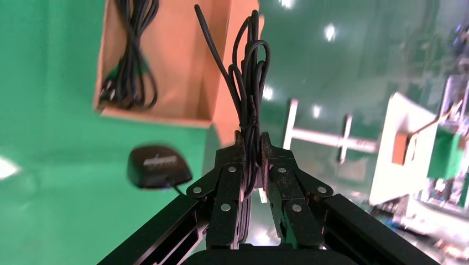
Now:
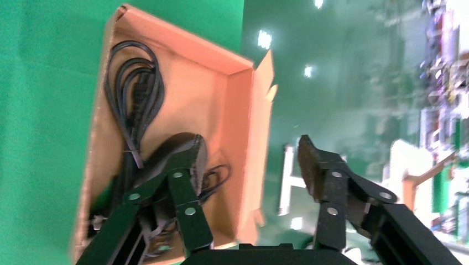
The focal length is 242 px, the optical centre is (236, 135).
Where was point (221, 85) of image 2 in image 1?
[207, 2]
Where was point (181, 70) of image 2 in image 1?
out of view
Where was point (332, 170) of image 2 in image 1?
on the gripper
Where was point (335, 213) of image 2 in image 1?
on the gripper
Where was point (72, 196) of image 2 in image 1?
[93, 67]
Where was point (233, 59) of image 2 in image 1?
out of view
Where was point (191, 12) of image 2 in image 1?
out of view
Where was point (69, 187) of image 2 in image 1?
[91, 60]
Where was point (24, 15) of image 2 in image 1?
out of view
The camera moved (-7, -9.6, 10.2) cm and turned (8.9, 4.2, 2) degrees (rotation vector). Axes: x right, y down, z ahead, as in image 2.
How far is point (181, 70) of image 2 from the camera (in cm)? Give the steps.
Match in image 1: out of view, so can't triangulate
Estimated depth ≈ 31.6 cm
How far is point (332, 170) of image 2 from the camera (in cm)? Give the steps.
Match in image 1: it moves with the camera, so can't triangulate
Estimated depth ≈ 11.5 cm
